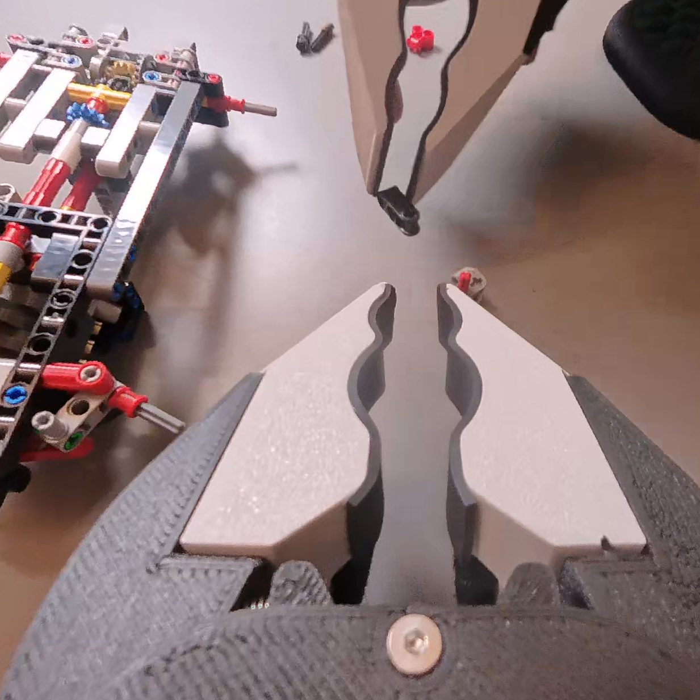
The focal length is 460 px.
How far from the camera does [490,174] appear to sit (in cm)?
22.4

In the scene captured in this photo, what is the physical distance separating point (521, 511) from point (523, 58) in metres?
0.147

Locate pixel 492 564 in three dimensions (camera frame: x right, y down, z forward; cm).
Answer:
(2.4, 3.5, 7.4)

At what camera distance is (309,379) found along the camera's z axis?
97 mm

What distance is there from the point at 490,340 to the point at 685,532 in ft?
0.175

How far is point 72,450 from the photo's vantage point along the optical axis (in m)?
0.154

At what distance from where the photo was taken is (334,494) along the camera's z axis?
0.073 m

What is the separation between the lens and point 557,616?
5.1cm

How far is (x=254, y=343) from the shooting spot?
199mm

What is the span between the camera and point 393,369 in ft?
0.609

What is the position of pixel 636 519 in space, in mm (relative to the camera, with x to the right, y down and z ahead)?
(43, 25, 63)

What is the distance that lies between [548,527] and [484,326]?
5.4cm

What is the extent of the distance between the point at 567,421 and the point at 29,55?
259mm

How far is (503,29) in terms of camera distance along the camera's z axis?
0.139 metres

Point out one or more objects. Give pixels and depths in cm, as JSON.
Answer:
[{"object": "small red lego bush", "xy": [420, 39], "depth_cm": 26.5}, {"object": "beige table", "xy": [640, 376], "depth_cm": 17.0}]
